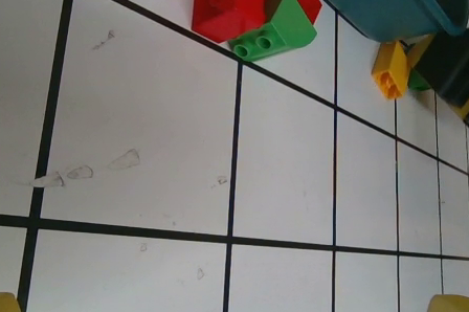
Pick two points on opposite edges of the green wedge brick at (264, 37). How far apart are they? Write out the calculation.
Physical size ≈ 4.3 cm
Endpoints: (237, 55), (304, 12)
Size in pixels = √((304 − 237)² + (55 − 12)²) = 80 px
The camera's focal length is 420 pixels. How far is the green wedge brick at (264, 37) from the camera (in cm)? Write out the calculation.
Distance = focal length × physical size / size in pixels = 420 × 4.3 / 80 = 22.6 cm
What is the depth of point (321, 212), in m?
0.274
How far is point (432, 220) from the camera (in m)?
0.407
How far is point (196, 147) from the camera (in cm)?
20.5
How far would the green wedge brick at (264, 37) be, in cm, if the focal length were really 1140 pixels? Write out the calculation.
Distance = focal length × physical size / size in pixels = 1140 × 4.3 / 80 = 61.3 cm
